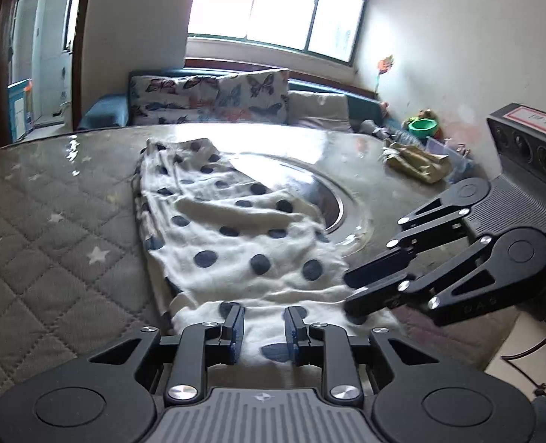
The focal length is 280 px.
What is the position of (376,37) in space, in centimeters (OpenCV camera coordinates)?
(120.5, -218.6, 259.3)

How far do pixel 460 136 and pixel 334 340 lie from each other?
2605mm

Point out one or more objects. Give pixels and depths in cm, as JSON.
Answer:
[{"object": "butterfly-print sofa", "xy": [210, 97], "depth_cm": 177.7}, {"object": "green bowl", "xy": [424, 126], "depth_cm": 218.2}, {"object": "grey star-quilted table cover", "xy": [38, 244], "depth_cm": 21.8}]

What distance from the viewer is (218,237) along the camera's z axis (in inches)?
10.52

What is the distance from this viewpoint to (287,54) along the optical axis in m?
2.592

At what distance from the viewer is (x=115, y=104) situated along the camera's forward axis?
1290 mm

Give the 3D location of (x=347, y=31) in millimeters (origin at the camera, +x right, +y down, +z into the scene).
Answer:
(917, -2355, 2779)

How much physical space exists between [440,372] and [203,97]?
198.5 cm

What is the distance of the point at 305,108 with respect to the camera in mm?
2128

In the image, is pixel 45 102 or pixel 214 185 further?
pixel 45 102

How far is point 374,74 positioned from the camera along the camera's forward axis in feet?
9.091

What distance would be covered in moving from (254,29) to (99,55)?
1655 mm

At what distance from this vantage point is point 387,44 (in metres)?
2.476

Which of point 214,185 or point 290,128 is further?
point 290,128

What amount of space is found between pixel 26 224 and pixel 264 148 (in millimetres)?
447

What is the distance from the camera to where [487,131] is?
1715 mm

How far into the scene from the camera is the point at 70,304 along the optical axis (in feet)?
0.580

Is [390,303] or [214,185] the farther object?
[214,185]
